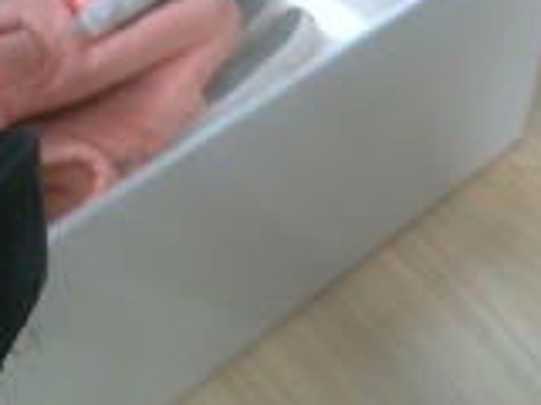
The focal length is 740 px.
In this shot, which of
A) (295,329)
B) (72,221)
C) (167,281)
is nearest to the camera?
(72,221)

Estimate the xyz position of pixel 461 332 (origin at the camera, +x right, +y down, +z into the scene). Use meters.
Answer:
(0.081, 0.054, 0.320)

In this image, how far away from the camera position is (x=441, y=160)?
0.32 metres

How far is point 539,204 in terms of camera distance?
34.9 centimetres

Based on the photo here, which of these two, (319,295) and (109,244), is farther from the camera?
(319,295)

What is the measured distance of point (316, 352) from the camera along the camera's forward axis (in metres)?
0.32

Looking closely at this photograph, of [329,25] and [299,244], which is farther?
[329,25]

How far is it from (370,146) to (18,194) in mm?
201

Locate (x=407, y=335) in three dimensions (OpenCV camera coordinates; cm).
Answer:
(5.8, 5.6, 32.2)

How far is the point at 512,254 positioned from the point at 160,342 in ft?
0.54

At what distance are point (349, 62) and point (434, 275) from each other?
14.0 centimetres

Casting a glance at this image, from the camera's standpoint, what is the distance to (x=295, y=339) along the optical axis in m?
0.33

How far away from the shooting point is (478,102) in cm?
30.8

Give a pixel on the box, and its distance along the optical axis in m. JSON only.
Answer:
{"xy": [410, 18], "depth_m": 0.233}

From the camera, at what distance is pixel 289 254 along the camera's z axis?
291mm

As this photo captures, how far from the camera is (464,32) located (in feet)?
0.85

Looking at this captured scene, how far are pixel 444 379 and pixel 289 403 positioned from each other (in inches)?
2.53

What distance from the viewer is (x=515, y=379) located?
12.08 inches
